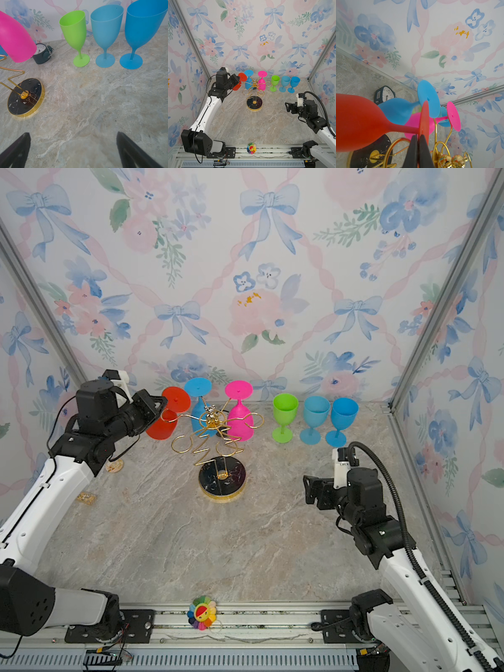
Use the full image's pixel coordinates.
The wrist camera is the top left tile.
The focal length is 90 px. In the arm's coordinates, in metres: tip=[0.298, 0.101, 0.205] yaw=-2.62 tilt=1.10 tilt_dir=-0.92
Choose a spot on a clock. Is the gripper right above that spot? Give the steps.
Clock: pixel (42, 56)
Going straight down, the gripper lands at: (90, 148)
Error right in the picture ≈ -0.181 m
Error up in the picture ≈ 0.347 m
Picture right, in the arm's axes = (cos(yaw), sin(yaw)) = (cos(-2.62), sin(-2.62)) = (-0.867, -0.498)
Picture up, in the arm's axes = (-sin(yaw), cos(yaw)) = (0.498, -0.867)
Move = error right × picture right + error up × picture up = -0.181 × (-0.867, -0.498) + 0.347 × (0.498, -0.867) = (0.330, -0.211) m
New position = tip + move = (0.298, 0.101) + (0.330, -0.211) = (0.628, -0.110) m
Length of the move = √(0.330² + (-0.211)²) = 0.392 m
Lined up (within 0.02 m)? 0.392 ≥ 0.02, so no
